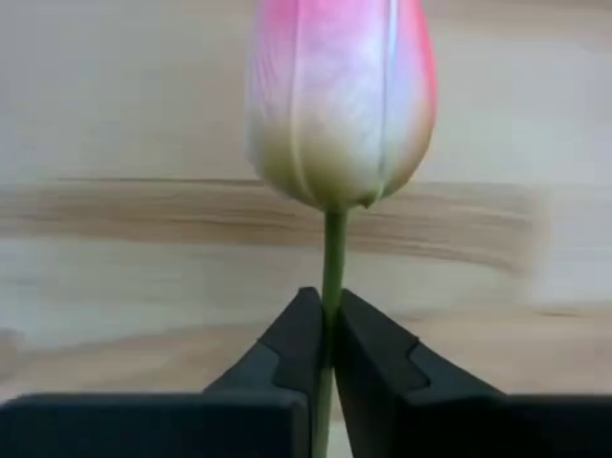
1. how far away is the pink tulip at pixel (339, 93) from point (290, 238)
Around 5.6 centimeters.
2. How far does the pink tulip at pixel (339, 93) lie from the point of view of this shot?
The depth is 7.6 centimeters.
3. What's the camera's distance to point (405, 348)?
The camera is 7.2 centimeters from point (405, 348).
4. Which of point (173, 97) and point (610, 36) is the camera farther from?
I think point (610, 36).
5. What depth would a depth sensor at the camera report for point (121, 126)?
It's 10.5 centimeters away.
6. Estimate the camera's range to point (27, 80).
Depth: 9.8 centimeters.
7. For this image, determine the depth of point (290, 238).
12.4 centimeters from the camera.
